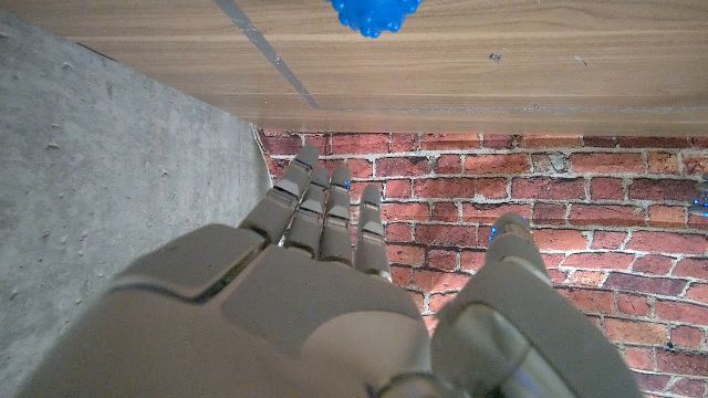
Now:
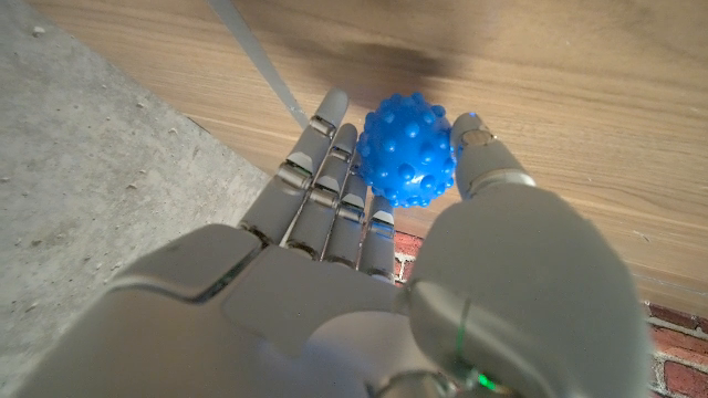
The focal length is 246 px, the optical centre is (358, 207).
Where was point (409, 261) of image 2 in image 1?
[380, 159]
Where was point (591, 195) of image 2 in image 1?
[540, 22]
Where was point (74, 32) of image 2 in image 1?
out of view
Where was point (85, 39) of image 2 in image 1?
out of view
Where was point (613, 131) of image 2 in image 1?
out of view
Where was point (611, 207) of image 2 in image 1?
[557, 33]
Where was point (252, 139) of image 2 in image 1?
[174, 55]
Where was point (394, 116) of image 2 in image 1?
out of view
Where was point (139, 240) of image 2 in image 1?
[95, 204]
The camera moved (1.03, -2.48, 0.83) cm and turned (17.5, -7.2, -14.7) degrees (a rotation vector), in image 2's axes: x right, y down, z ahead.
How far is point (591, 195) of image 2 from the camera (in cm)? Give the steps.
In image 1: (540, 22)
Lens distortion: small, but non-square pixels can throw off triangulation
Depth ≈ 21.9 cm
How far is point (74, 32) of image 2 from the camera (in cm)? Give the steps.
In image 1: out of view, so can't triangulate
Depth ≈ 22.9 cm
